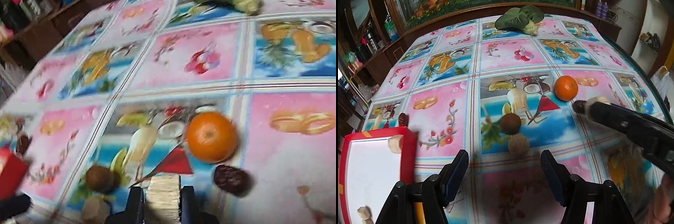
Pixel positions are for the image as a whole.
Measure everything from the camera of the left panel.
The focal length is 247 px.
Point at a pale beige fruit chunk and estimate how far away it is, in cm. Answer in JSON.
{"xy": [162, 204], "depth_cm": 11.1}
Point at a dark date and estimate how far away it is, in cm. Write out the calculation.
Location: (231, 177)
Opposite edges: (227, 193), (238, 167)
Size in pixels = √((238 - 227)² + (193 - 167)²) = 28 px
True size ≈ 1.7 cm
Distance from the camera = focal length · true size / size in pixels = 247 · 1.7 / 28 = 15.0 cm
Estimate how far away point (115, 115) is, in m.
0.263
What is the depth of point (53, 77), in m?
0.428
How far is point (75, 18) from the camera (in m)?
1.358
